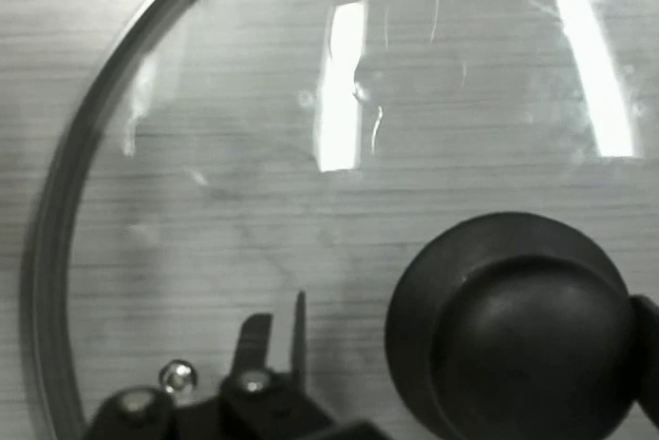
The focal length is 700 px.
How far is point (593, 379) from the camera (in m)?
0.147
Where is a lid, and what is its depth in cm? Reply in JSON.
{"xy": [410, 68], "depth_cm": 19.8}
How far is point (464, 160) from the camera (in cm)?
20.2
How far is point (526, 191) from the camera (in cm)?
20.3
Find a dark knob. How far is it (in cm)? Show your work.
Position in the image: (511, 311)
Opposite edges: (385, 337), (631, 337)
Apparent size = 631 - 385 = 246 px
True size ≈ 5.5 cm
Depth = focal length · true size / apparent size = 700 · 5.5 / 246 = 15.7 cm
